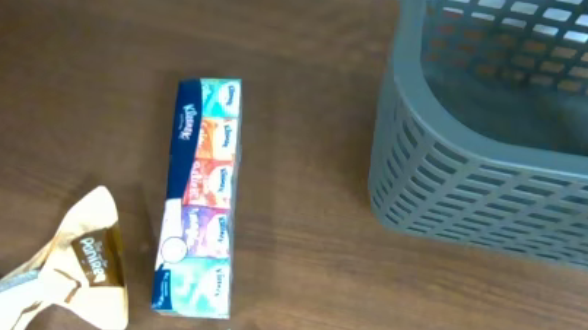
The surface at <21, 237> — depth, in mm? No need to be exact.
507 mm.
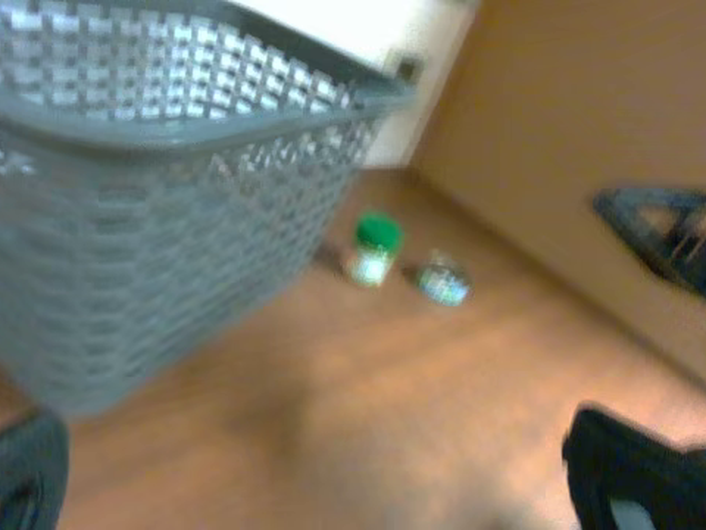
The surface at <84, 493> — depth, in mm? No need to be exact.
336 mm.
